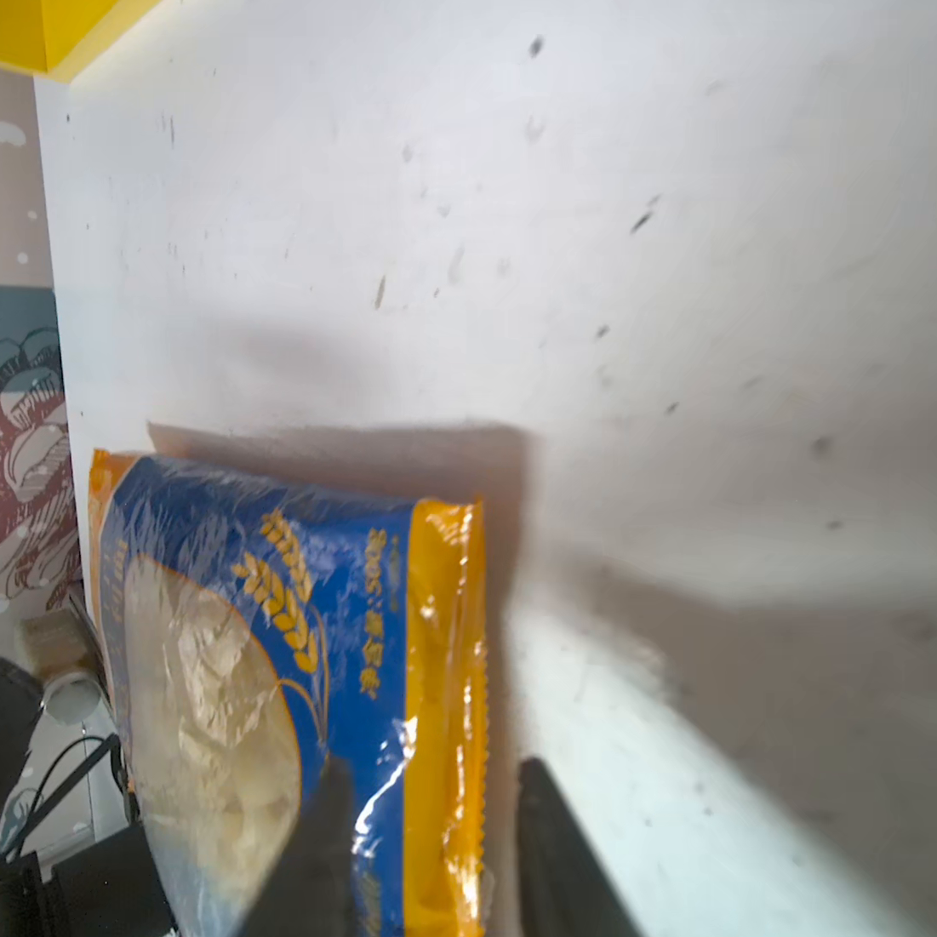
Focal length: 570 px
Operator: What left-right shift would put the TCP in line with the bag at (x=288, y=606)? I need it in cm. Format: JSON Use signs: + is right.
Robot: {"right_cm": -3.8}
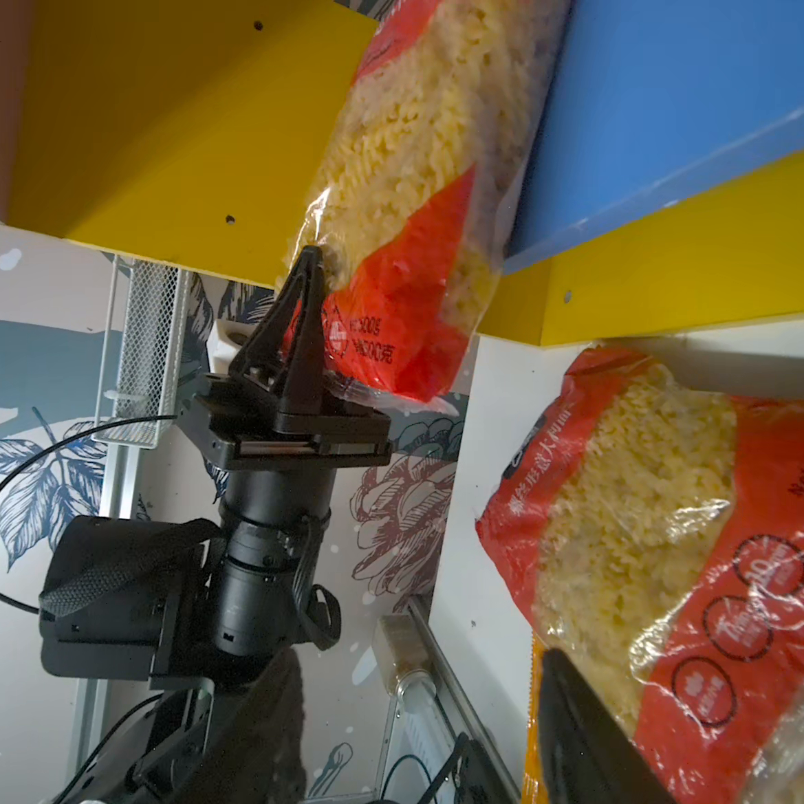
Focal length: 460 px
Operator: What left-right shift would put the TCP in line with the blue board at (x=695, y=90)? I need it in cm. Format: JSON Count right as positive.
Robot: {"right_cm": 7.1}
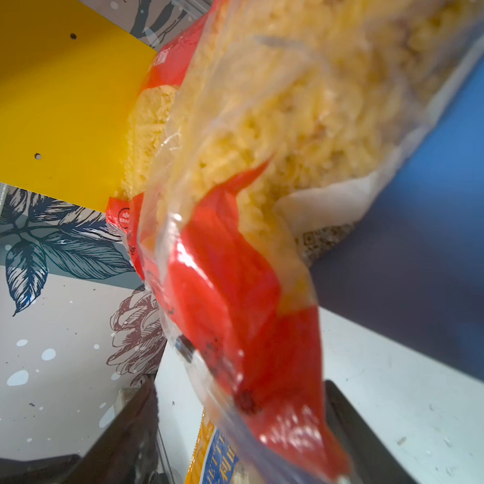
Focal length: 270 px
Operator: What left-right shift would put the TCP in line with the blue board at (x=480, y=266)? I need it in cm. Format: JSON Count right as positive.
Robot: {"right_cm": 5.9}
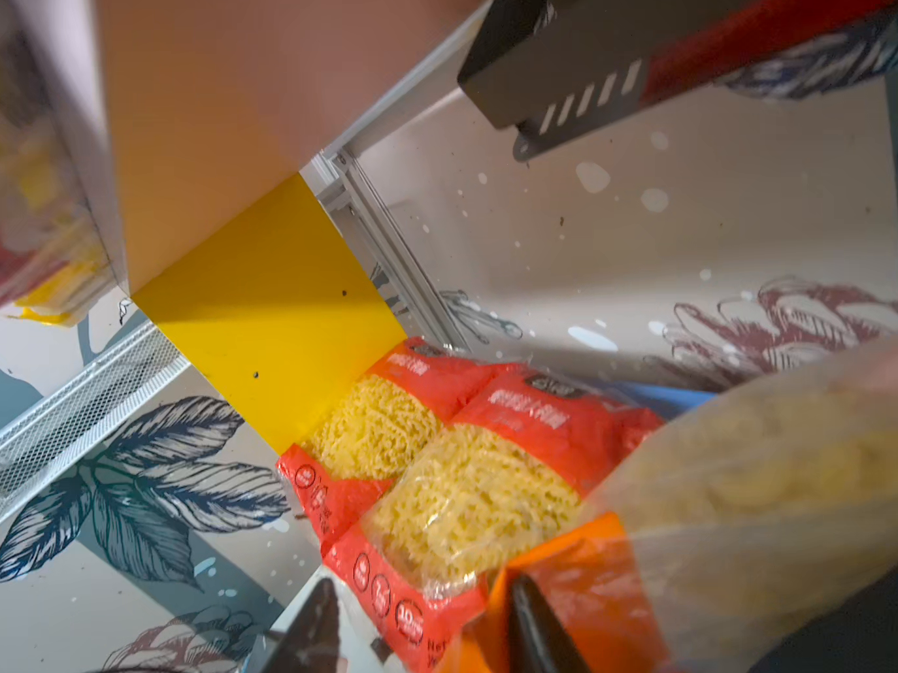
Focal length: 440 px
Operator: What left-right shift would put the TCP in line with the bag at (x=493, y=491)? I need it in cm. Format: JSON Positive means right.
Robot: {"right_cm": 4.1}
